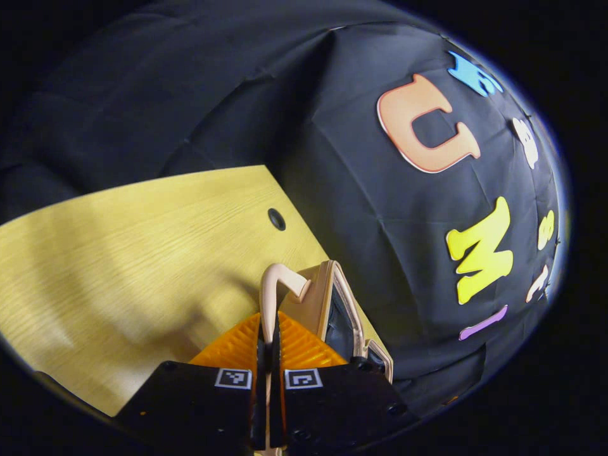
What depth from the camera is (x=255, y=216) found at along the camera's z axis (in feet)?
1.098

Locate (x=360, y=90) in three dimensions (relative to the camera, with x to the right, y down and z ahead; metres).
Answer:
(0.158, -0.385, 0.384)

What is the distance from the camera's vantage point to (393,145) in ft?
1.416

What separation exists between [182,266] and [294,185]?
0.394m

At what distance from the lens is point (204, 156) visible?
0.507 meters

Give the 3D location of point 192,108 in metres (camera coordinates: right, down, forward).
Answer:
(-0.260, -0.343, 0.363)

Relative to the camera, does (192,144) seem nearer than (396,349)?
Yes

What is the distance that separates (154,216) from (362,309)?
671 millimetres

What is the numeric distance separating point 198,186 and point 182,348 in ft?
0.739

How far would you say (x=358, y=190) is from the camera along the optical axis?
48.5 centimetres

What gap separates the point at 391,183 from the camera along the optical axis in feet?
1.526

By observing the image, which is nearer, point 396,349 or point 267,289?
point 267,289

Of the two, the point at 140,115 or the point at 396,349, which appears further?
the point at 396,349

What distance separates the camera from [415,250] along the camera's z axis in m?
0.507

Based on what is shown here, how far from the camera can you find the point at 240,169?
1.234 ft

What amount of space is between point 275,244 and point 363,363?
0.947ft

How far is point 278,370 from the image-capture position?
0.233 ft
